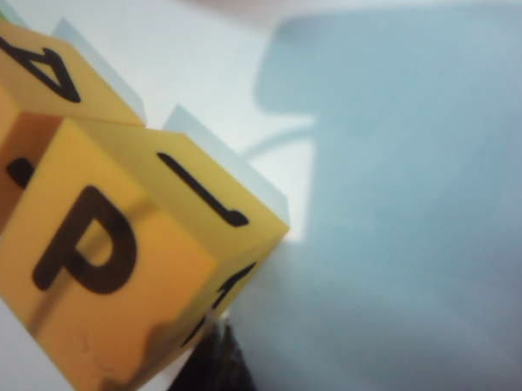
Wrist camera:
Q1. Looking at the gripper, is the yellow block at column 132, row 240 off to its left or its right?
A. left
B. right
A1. A.

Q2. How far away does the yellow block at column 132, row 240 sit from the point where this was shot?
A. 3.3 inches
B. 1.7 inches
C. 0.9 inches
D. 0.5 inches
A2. A.

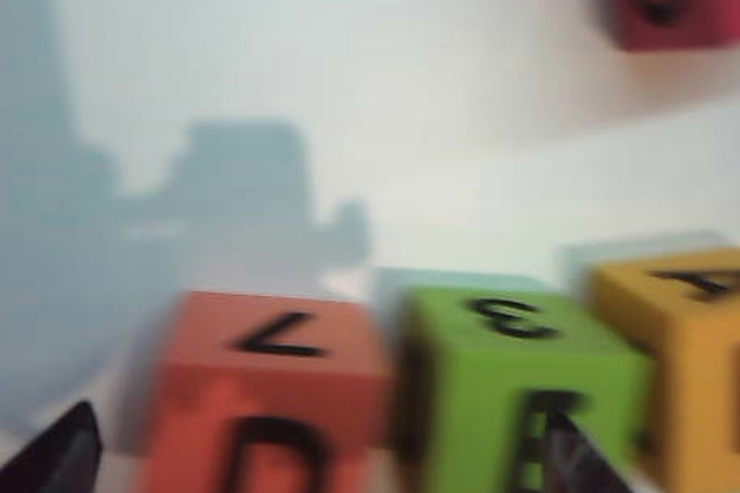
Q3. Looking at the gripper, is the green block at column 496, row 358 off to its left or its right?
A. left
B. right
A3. B.

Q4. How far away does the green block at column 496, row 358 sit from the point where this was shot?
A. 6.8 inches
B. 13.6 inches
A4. A.

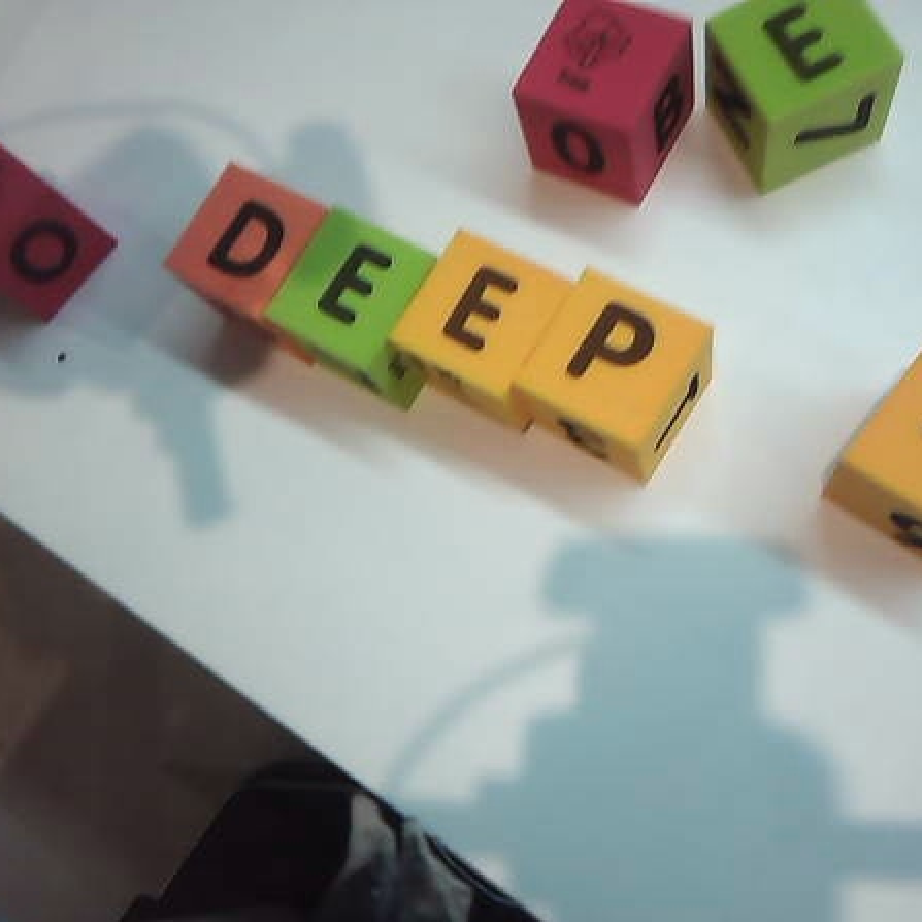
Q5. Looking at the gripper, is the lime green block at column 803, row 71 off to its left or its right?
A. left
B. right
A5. B.

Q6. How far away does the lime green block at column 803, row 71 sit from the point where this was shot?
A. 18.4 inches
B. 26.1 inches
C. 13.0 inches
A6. C.

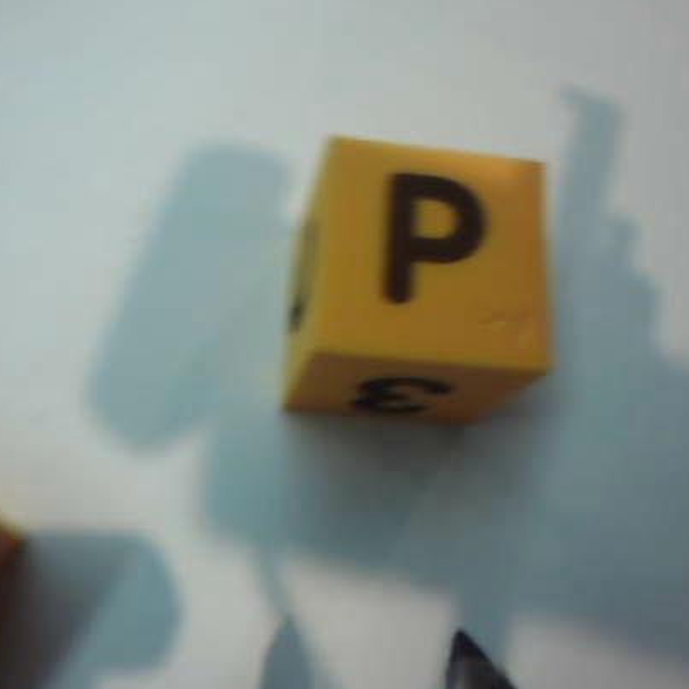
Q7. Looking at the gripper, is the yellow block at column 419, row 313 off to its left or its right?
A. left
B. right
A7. B.

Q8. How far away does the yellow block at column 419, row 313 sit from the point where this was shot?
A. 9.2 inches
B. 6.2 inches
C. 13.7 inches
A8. B.

